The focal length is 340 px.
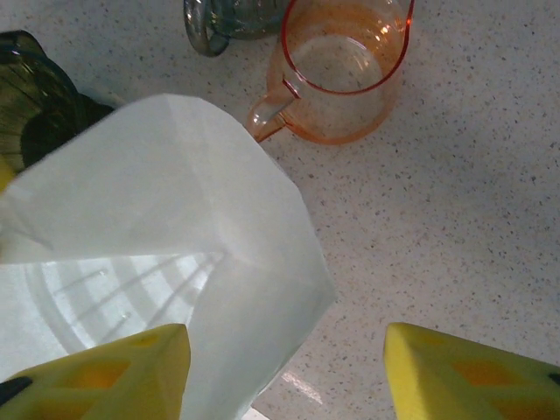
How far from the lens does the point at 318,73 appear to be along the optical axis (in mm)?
285

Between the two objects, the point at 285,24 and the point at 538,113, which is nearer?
the point at 285,24

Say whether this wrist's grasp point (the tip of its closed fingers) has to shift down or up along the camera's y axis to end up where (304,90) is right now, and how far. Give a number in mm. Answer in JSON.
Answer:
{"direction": "up", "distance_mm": 109}

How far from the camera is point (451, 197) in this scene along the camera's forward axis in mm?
280

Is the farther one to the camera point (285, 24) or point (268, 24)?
point (268, 24)

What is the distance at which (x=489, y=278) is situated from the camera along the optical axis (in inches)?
10.96

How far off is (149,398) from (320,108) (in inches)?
7.66

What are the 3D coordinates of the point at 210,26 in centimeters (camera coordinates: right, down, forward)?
(-5.5, -14.6, 26.5)

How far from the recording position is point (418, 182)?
28.1cm

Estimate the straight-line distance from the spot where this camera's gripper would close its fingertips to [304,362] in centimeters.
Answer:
21.2

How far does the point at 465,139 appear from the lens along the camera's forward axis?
0.280 meters

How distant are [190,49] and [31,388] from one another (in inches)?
11.35

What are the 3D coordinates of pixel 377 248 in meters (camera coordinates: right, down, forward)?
(0.079, 0.028, 0.282)

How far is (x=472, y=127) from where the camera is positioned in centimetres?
28.0

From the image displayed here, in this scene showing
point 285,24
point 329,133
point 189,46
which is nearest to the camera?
point 285,24

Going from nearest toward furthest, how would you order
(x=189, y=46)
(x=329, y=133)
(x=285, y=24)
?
(x=285, y=24), (x=329, y=133), (x=189, y=46)

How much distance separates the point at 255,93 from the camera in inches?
11.32

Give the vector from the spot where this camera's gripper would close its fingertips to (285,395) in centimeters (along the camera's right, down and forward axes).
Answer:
(0.2, 11.8, 19.1)

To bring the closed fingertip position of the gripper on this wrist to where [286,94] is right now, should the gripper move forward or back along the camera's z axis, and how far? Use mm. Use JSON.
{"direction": "forward", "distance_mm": 122}

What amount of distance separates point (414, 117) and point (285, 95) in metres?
0.126

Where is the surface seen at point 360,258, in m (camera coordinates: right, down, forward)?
(0.066, 0.037, 0.283)

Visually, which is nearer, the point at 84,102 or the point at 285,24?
the point at 285,24

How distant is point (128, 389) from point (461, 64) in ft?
1.055

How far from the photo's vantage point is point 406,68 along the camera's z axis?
28.2 cm

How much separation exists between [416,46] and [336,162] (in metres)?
0.117

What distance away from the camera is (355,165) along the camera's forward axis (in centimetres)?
28.4

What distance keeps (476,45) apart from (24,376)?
13.62 inches
